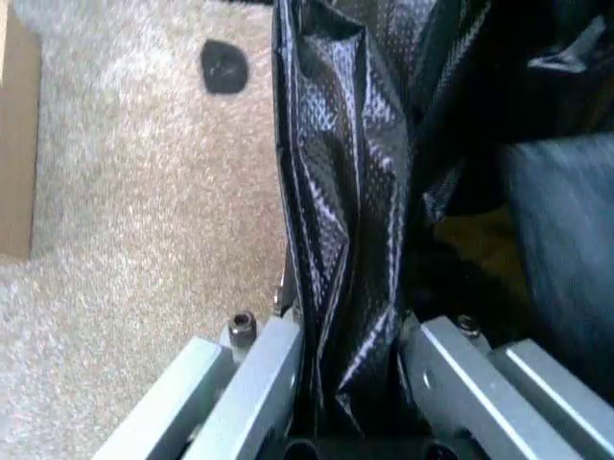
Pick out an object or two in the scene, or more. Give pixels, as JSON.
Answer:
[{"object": "bag", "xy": [345, 220]}]

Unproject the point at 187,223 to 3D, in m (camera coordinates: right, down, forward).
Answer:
(-0.135, -0.007, 0.358)

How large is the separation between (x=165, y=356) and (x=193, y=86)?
0.808ft

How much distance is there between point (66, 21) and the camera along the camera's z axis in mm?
365

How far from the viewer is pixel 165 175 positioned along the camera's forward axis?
36.2 centimetres

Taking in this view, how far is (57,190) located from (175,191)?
0.118 meters

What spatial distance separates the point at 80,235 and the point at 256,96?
24.0 cm

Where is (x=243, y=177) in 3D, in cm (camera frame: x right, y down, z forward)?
(-7.7, -5.0, 38.7)

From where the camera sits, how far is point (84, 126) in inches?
13.72

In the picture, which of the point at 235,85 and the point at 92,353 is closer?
the point at 92,353

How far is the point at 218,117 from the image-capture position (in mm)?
394

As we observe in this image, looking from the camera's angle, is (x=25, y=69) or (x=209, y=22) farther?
(x=209, y=22)

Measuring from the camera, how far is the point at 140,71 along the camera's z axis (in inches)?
14.88

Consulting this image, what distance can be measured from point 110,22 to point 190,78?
0.105 meters

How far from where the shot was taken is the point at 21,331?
29.5 cm

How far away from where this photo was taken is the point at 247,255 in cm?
36.8

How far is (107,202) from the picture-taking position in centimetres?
33.9
